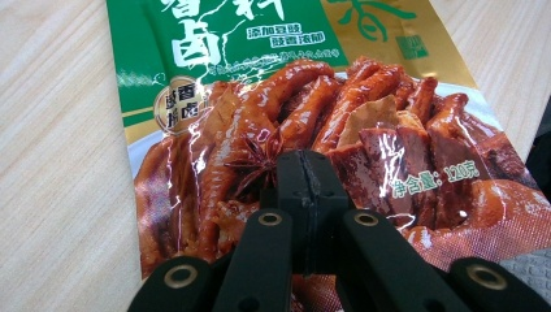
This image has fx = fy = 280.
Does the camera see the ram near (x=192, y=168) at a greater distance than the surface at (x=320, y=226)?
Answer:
not visible
How far away from the viewer does the table near (x=59, y=161) sit in cm? Digits only.
Answer:
12.2
Give a pixel on the food packet, and its distance along the optical axis in cm.
Answer:
(x=293, y=98), 12.4 centimeters
